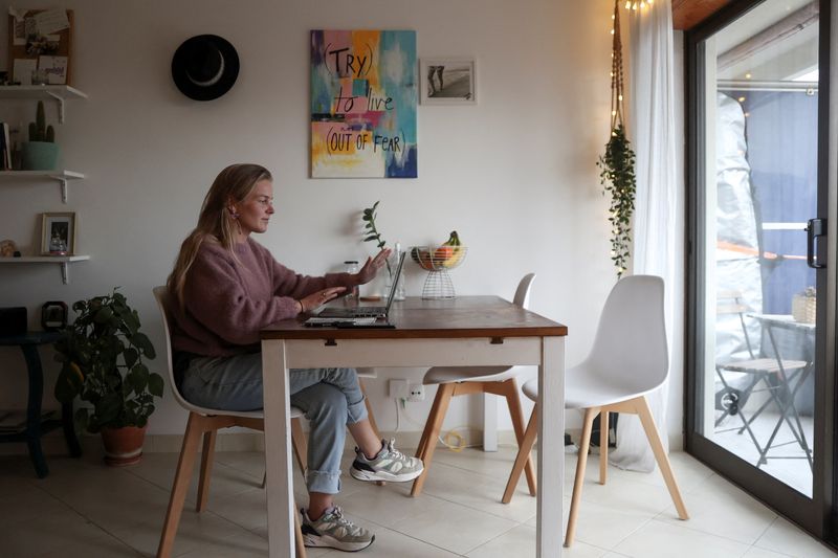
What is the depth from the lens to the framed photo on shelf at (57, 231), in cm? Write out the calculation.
Edges: (57, 212), (57, 255)
Real size parallel to the image plane ≈ 21.0 cm
Size in the image = 255 − 212 = 43 px
Focal length ≈ 650 px
Distance = focal length × real size ÷ size in the image = 650 × 21.0 ÷ 43 = 317.4 cm
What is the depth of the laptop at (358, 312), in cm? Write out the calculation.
Edges: (304, 324), (405, 256)
Real size parallel to the image plane ≈ 36.6 cm
Size in the image = √((405 − 304)² + (324 − 256)²) = 122 px
Distance = focal length × real size ÷ size in the image = 650 × 36.6 ÷ 122 = 195.0 cm
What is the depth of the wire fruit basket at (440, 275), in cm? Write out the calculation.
Edges: (438, 245), (438, 300)
Real size parallel to the image plane ≈ 25.2 cm
Size in the image = 300 − 245 = 55 px
Distance = focal length × real size ÷ size in the image = 650 × 25.2 ÷ 55 = 297.8 cm
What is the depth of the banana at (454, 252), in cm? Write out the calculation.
Edges: (452, 230), (455, 266)
Real size parallel to the image plane ≈ 16.6 cm
Size in the image = √((455 − 452)² + (266 − 230)²) = 36 px
Distance = focal length × real size ÷ size in the image = 650 × 16.6 ÷ 36 = 299.7 cm
